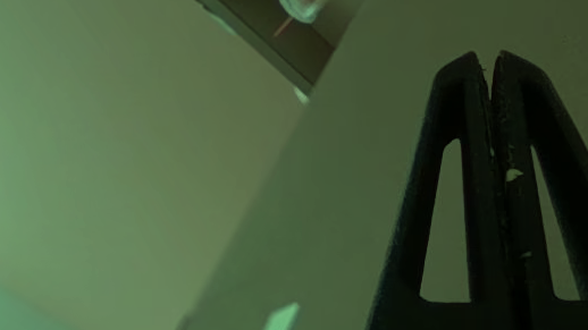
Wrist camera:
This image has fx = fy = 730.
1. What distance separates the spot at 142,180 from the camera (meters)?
About 1.92 meters.
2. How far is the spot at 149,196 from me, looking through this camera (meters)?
About 1.95 meters.
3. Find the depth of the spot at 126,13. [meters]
About 1.67 meters.
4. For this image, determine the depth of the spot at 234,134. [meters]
About 1.78 meters.
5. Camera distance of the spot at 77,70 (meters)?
About 1.78 meters.
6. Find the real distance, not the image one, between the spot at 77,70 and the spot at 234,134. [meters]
About 0.38 meters.
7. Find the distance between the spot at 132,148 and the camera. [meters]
About 1.87 meters.
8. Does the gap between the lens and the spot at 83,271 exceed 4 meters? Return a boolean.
False
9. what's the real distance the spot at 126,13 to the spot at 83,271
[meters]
About 0.79 meters.
